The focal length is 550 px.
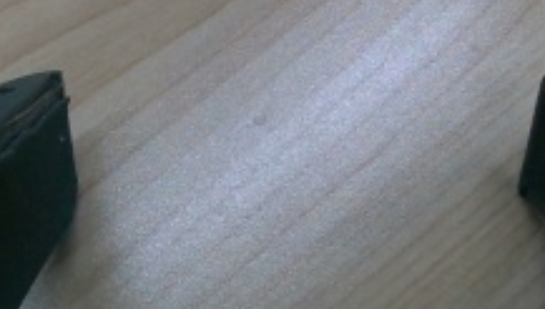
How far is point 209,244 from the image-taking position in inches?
3.87

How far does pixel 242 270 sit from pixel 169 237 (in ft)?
0.047

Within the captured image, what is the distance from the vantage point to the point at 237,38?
0.371 ft

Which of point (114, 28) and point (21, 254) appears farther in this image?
point (114, 28)

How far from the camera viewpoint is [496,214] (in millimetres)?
102

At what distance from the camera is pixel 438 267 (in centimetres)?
9.8

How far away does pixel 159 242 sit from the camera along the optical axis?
0.098m

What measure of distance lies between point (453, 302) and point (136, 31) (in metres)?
0.081

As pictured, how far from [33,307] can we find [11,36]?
56 millimetres

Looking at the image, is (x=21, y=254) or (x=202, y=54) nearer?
(x=21, y=254)

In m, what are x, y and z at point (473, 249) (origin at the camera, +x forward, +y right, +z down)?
(0.100, 0.036, 0.017)

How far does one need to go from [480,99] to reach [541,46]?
0.020m

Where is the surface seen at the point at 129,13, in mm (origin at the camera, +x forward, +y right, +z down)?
(114, -31, -30)

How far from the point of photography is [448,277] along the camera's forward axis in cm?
9.8

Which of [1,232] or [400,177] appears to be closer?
[1,232]

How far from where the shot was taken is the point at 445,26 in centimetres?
11.6

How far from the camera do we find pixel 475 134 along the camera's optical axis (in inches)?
4.23

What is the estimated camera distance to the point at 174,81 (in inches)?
4.30

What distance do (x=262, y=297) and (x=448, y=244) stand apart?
3.5cm

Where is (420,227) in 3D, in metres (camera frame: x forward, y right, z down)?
(0.101, 0.027, 0.013)

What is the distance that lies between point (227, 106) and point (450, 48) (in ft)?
0.159
